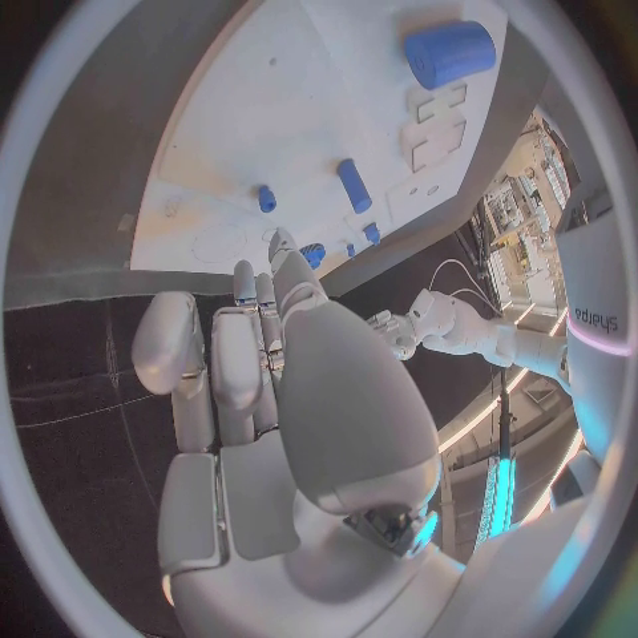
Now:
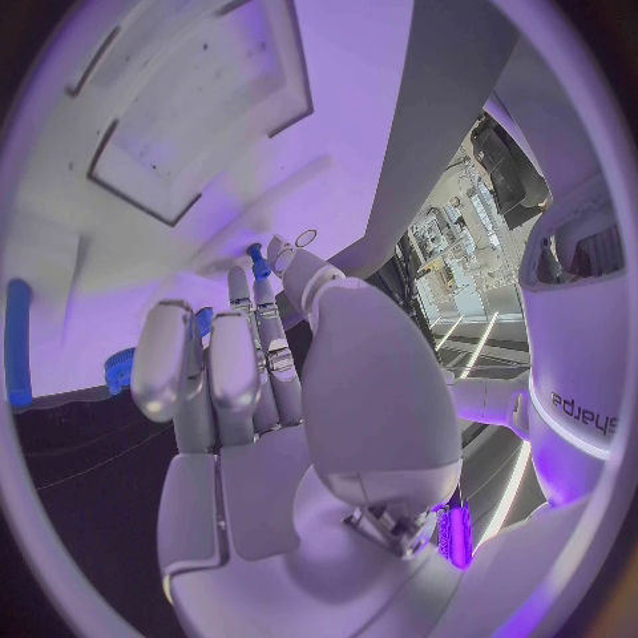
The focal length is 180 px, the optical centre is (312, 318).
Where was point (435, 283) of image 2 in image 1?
[508, 261]
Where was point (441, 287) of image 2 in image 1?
[515, 266]
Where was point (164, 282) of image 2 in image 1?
[373, 198]
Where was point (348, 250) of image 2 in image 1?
[444, 205]
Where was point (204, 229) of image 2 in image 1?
[403, 177]
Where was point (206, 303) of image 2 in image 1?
[375, 220]
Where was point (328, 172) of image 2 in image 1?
[450, 160]
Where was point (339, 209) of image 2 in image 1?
[448, 178]
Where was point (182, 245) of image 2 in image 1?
[392, 181]
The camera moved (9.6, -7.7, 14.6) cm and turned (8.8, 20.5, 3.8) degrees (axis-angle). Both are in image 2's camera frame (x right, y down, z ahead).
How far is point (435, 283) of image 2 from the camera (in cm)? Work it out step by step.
Same point in image 1: (508, 261)
Lens distortion: too large to triangulate
Depth by eye ≈ 304.4 cm
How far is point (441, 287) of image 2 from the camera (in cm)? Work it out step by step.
Same point in image 1: (515, 266)
Lens distortion: too large to triangulate
Depth by eye ≈ 300.7 cm
